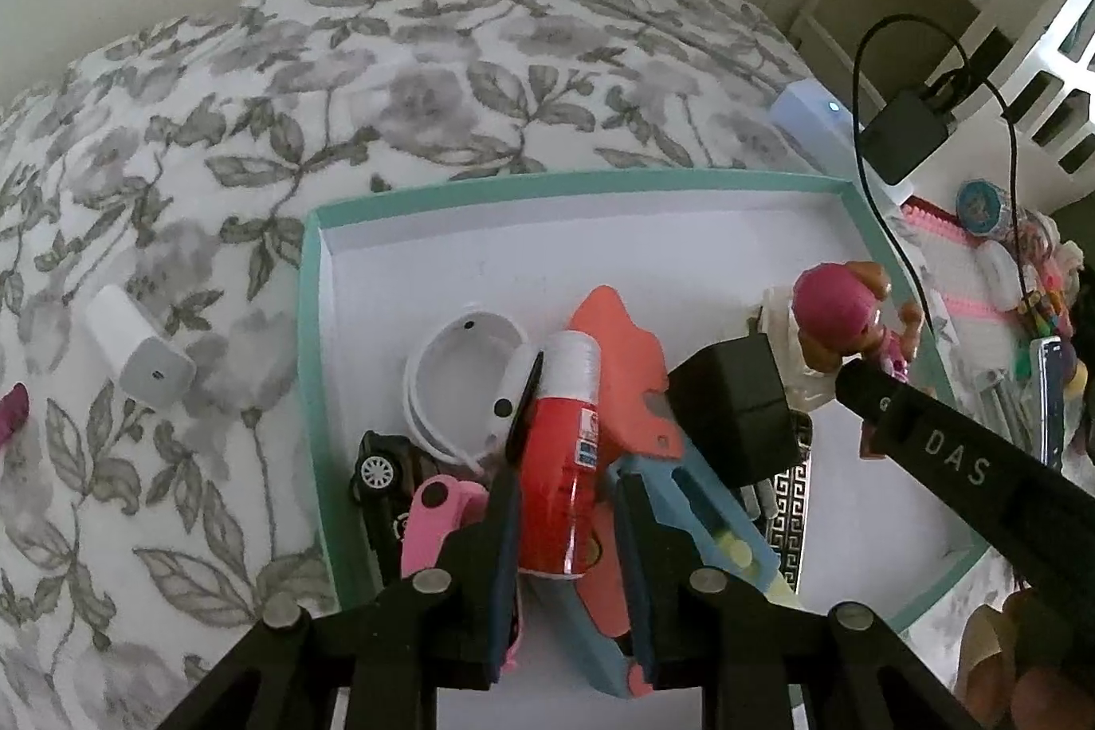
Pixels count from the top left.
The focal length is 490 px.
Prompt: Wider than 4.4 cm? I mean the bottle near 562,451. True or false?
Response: False.

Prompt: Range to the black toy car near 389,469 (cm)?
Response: 13.7 cm.

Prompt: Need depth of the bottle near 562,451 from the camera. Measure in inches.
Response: 5.6 in.

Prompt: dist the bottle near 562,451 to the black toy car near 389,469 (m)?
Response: 0.052 m.

